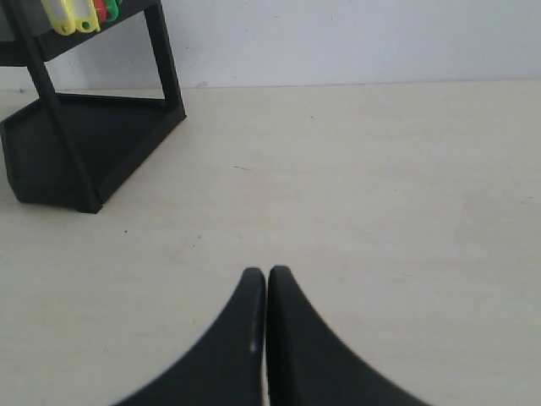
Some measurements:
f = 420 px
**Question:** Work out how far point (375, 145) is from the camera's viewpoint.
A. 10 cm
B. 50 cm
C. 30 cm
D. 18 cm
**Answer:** B. 50 cm

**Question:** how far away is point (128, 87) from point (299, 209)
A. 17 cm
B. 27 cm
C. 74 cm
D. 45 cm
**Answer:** D. 45 cm

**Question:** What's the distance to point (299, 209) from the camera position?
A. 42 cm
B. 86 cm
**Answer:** A. 42 cm

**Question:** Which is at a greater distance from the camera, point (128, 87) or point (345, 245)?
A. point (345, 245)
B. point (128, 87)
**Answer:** B. point (128, 87)

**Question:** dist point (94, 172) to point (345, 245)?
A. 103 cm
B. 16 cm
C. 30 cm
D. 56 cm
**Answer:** C. 30 cm

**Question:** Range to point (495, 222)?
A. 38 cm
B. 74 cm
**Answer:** A. 38 cm

